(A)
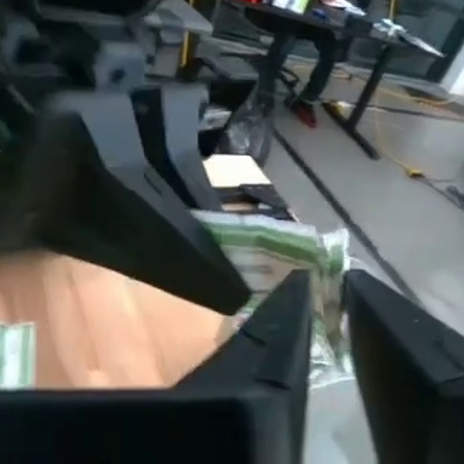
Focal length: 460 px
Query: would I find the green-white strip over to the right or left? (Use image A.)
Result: Left.
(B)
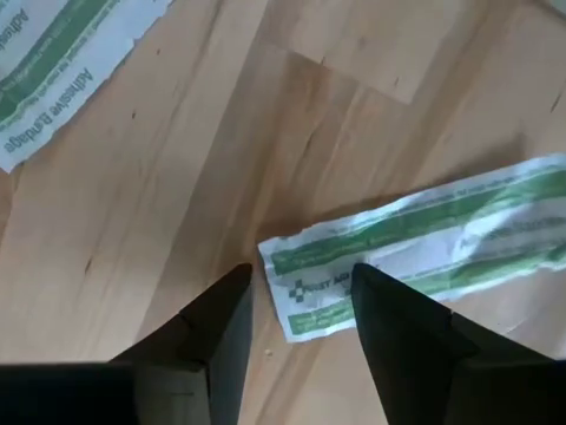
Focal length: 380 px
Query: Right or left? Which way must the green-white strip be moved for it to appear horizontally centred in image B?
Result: Left.
